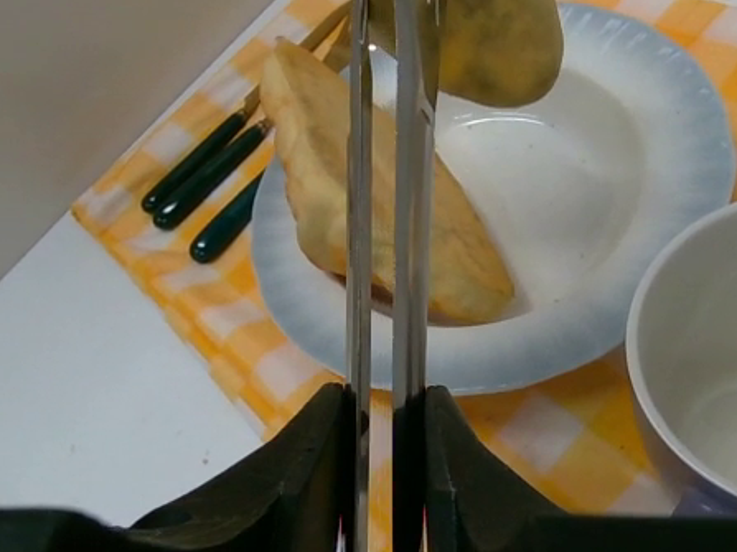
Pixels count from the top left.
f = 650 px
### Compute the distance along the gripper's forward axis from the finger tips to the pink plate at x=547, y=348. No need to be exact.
I don't see a pink plate.

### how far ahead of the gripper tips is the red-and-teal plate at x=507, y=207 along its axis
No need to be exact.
I don't see the red-and-teal plate anywhere in the frame.

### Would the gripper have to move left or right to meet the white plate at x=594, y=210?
I'd say right.

